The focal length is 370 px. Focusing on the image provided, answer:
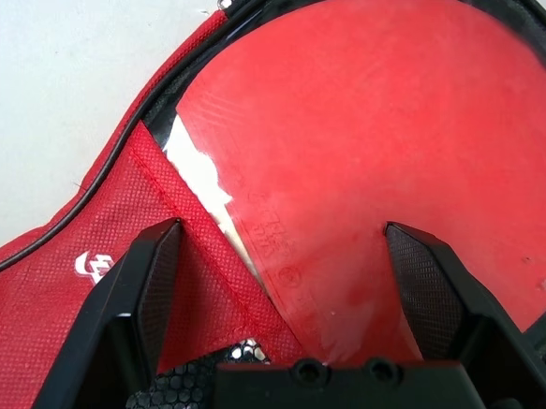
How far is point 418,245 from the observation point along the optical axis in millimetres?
108

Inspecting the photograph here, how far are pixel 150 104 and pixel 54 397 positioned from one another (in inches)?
4.44

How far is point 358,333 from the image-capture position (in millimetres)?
137

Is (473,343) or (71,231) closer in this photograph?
(473,343)

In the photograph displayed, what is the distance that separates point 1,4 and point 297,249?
0.534 feet

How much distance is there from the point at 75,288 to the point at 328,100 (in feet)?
0.391

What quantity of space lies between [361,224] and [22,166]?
137 mm

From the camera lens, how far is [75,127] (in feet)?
0.493

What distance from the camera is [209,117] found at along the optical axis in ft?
0.483

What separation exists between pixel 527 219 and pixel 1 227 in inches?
8.21

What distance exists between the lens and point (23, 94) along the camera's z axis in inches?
5.98

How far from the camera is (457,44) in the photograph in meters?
0.159

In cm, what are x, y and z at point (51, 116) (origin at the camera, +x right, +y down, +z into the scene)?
(-9.1, -3.6, 15.1)

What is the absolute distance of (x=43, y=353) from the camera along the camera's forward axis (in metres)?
0.122

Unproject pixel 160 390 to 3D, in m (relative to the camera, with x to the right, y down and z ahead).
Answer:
(-0.039, 0.065, 0.128)

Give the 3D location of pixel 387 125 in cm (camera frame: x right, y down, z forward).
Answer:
(4.7, -3.2, 15.1)

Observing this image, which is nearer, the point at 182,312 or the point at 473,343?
the point at 473,343

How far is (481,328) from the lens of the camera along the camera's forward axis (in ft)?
0.267

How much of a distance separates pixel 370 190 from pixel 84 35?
137 mm

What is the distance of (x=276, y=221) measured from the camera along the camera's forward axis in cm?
14.2

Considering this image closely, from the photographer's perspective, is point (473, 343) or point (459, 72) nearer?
point (473, 343)
